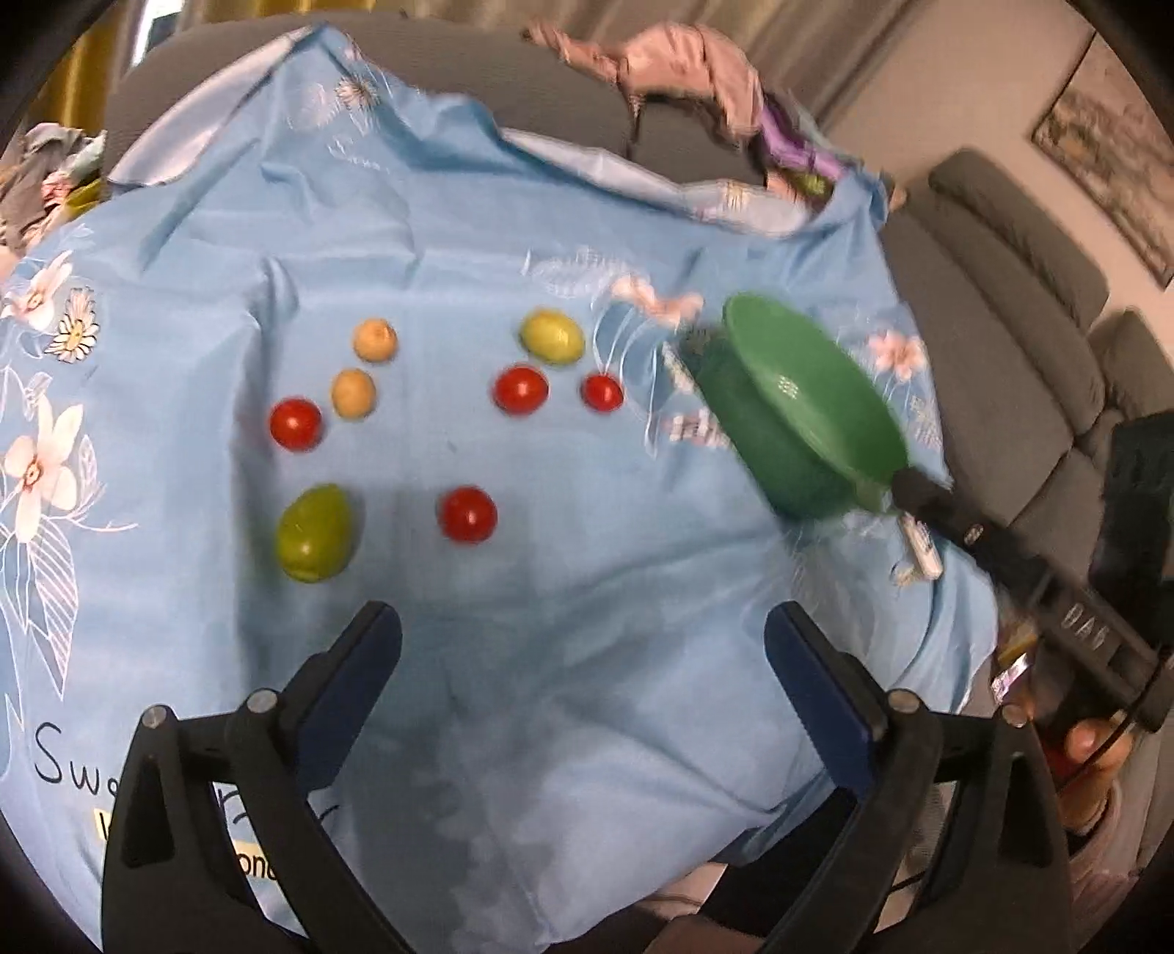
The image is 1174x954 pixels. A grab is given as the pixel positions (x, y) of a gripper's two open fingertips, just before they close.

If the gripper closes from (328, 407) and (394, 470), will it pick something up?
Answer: No

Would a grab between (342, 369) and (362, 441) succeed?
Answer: Yes

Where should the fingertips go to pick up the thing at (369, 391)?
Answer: [[313, 389], [396, 415]]

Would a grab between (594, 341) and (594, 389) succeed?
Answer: No

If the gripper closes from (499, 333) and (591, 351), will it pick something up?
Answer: Yes

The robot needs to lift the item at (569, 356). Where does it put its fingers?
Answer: [[503, 335], [591, 359]]

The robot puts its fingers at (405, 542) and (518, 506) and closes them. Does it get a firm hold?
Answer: Yes

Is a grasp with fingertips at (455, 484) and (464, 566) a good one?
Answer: Yes

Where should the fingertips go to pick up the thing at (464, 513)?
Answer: [[418, 503], [511, 541]]

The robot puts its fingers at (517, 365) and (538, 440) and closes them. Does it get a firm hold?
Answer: Yes

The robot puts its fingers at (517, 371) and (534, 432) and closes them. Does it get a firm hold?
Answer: Yes

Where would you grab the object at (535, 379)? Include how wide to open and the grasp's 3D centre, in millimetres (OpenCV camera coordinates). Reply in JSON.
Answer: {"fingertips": [[475, 398], [558, 404]], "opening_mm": 53, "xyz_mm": [-43, -48, 268]}

